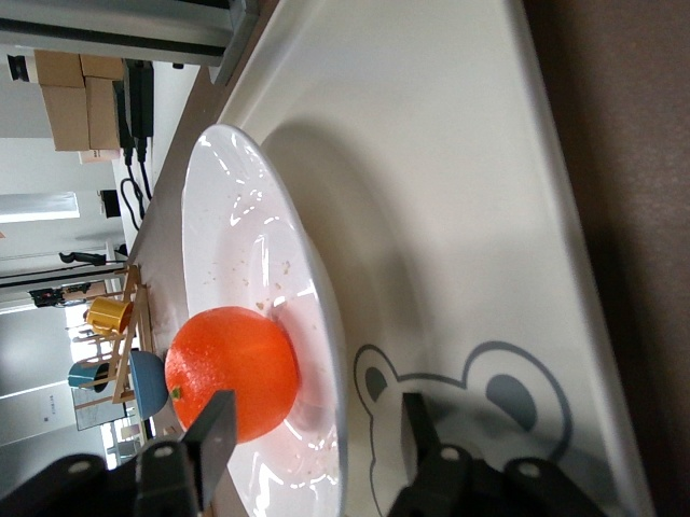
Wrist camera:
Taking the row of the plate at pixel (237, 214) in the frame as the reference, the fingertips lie below it.
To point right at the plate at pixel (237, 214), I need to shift 5.6 centimetres to the left and 7.6 centimetres up.
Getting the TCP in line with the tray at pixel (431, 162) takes 3.7 centimetres to the right and 9.4 centimetres up.
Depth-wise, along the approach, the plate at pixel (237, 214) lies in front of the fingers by 10.5 centimetres.
